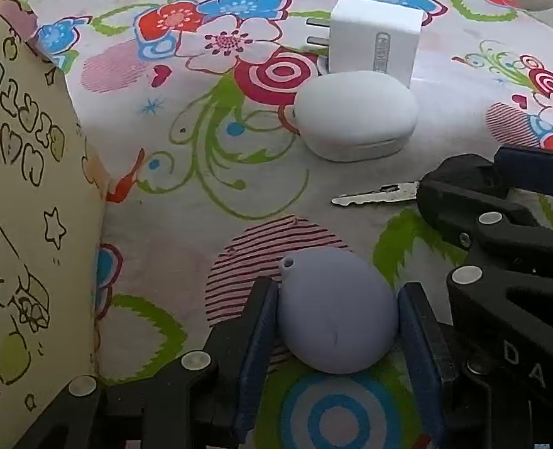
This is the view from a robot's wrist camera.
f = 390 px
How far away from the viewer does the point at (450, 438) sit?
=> About 6.1 centimeters.
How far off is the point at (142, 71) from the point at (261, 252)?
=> 14.9 centimeters
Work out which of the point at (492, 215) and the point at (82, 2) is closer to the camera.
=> I'd say the point at (492, 215).
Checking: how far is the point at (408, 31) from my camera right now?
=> About 15.9 centimeters from the camera.
